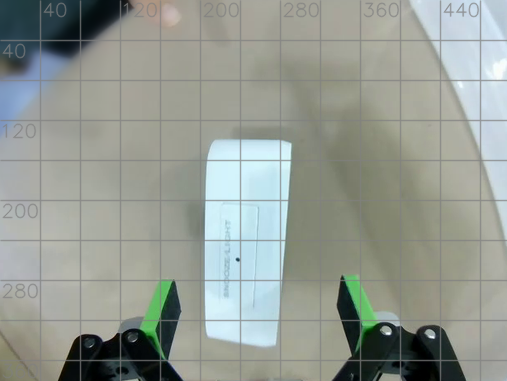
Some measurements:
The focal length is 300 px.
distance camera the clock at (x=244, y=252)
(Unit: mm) 171 mm, roughly.
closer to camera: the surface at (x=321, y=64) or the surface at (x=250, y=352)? The surface at (x=321, y=64).
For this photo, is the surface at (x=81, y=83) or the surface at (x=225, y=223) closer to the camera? The surface at (x=225, y=223), it seems.
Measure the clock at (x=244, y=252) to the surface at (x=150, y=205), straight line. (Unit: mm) That's roughly 117 mm.
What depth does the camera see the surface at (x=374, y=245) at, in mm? 236 mm from the camera.
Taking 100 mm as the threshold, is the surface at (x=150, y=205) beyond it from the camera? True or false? True
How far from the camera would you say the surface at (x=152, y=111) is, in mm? Around 237 mm.
